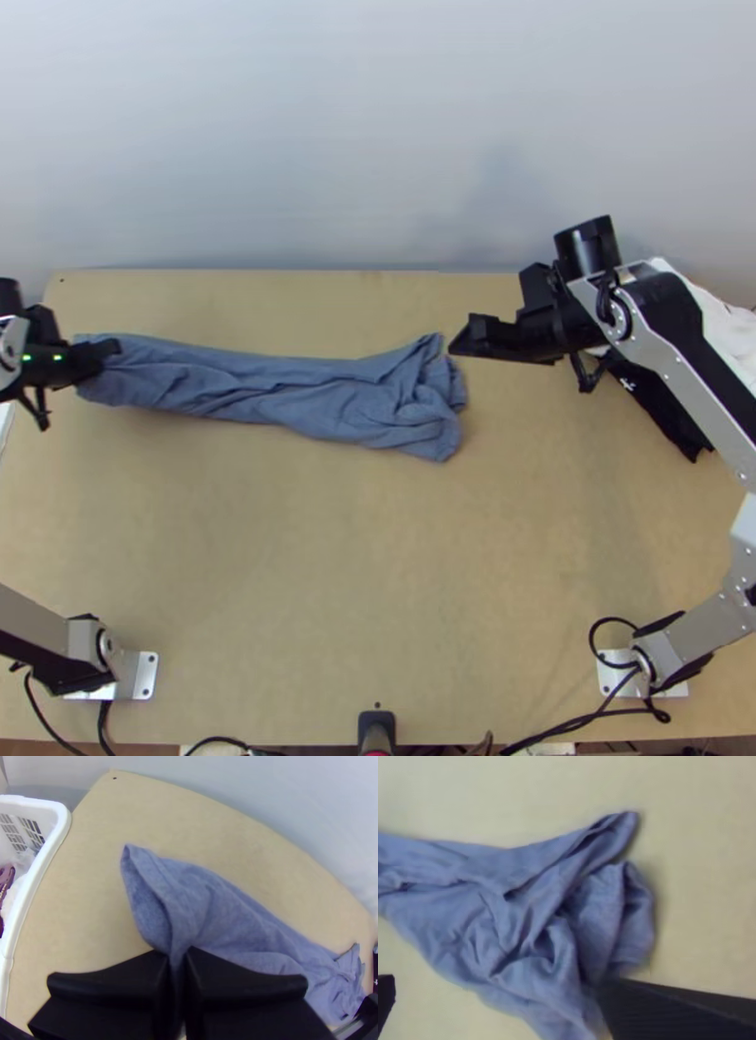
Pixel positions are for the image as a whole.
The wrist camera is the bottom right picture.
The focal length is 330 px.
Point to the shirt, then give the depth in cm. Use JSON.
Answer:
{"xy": [498, 921], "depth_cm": 31.6}

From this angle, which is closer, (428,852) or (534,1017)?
(534,1017)

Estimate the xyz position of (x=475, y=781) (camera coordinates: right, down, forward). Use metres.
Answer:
(-0.122, -0.163, 0.419)

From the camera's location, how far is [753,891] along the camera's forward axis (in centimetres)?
26.4

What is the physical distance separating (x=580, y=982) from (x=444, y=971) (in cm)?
16.6

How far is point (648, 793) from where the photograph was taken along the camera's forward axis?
32.1cm

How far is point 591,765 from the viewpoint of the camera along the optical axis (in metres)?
0.353

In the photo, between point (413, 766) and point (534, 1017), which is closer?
point (534, 1017)

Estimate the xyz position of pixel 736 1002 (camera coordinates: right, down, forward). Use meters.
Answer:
(0.038, 0.022, 0.062)

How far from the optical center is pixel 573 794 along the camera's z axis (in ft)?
1.163

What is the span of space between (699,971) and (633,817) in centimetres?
15.8

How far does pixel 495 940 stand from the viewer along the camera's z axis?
1.024ft

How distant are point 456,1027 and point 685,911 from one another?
0.280 metres

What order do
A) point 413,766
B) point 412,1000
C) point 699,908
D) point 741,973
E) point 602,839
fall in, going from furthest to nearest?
1. point 413,766
2. point 412,1000
3. point 602,839
4. point 699,908
5. point 741,973

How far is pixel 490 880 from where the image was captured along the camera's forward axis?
1.137ft

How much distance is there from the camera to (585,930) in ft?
0.954

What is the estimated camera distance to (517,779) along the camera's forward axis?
0.390 metres

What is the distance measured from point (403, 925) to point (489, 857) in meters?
0.150
